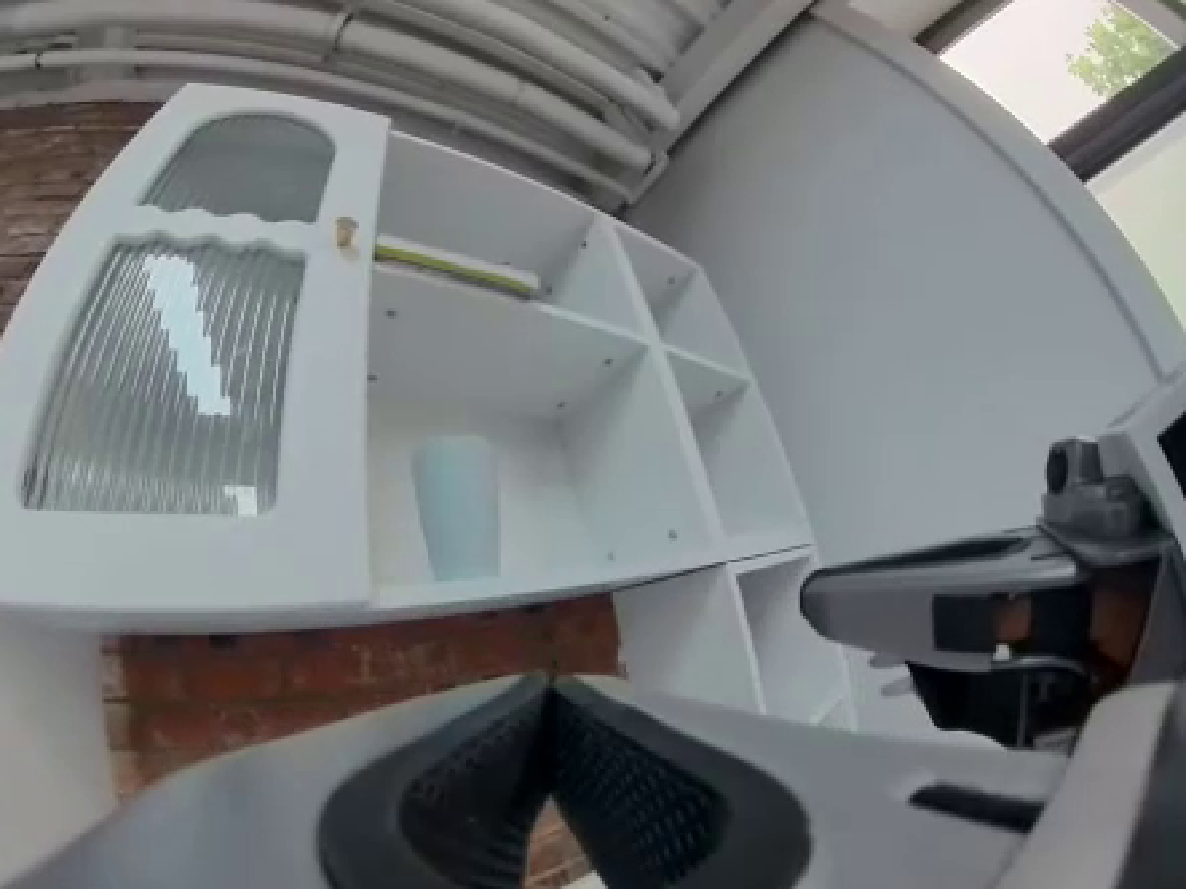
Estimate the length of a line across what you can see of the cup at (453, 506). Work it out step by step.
Real size: about 6.8 cm
Edge pixels: (418, 510), (498, 503)
Size in the image = sqrt((498 - 418)^2 + (510 - 503)^2) = 80 px
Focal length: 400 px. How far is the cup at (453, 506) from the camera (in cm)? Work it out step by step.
Distance from the camera = focal length * real size / size in the image = 400 * 6.8 / 80 = 34.0 cm
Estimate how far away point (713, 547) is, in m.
0.471
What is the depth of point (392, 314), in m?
0.411
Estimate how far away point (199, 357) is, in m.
0.231
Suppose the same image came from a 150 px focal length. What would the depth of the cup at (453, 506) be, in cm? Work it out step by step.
Distance from the camera = focal length * real size / size in the image = 150 * 6.8 / 80 = 12.8 cm
